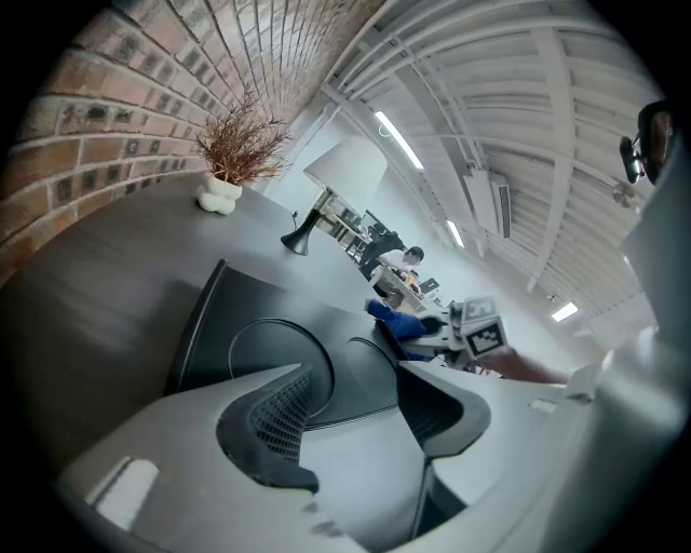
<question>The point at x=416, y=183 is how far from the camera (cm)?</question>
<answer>332.1 cm.</answer>
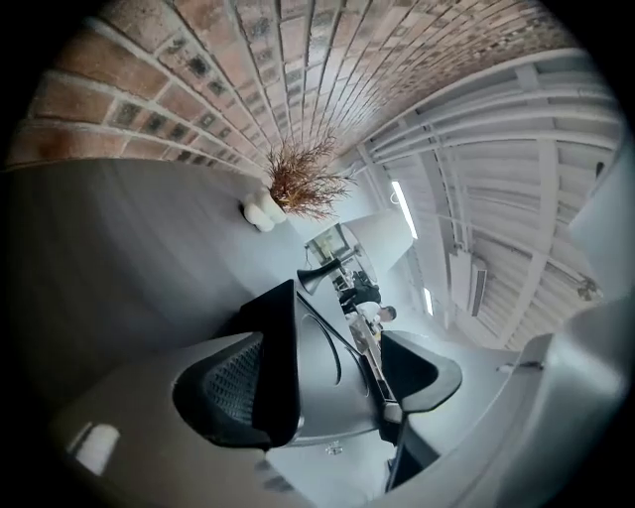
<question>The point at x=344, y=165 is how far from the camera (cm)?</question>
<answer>322.7 cm.</answer>
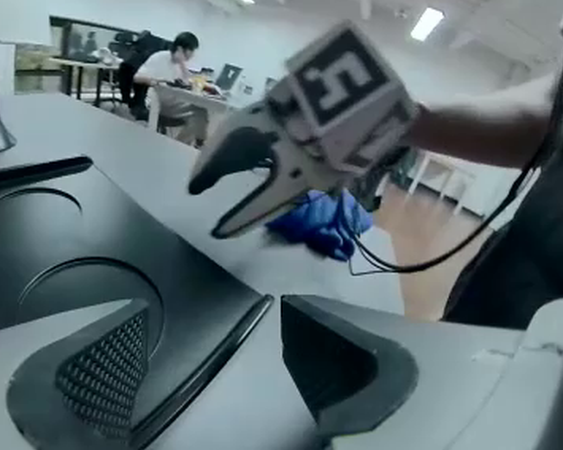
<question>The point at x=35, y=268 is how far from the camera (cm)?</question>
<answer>9.8 cm.</answer>
